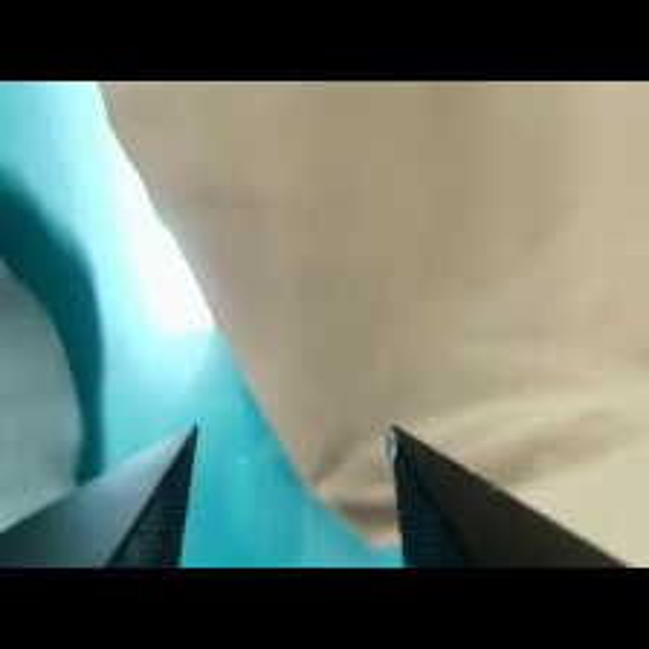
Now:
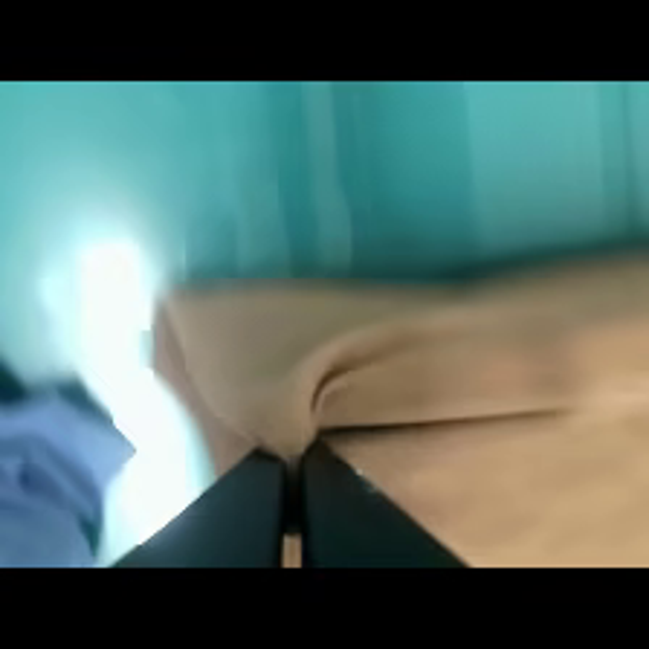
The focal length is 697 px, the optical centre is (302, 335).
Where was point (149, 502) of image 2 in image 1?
out of view
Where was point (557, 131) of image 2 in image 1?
out of view
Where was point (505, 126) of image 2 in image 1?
out of view
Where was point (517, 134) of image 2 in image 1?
out of view
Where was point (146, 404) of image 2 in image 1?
out of view
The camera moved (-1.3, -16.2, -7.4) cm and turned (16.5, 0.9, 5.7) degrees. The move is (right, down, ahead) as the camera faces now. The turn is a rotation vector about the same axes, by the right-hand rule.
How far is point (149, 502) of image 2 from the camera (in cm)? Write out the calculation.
Same point in image 1: out of view, so can't triangulate
Estimated depth ≈ 27.9 cm
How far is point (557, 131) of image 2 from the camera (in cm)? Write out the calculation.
Same point in image 1: out of view, so can't triangulate
Estimated depth ≈ 28.4 cm
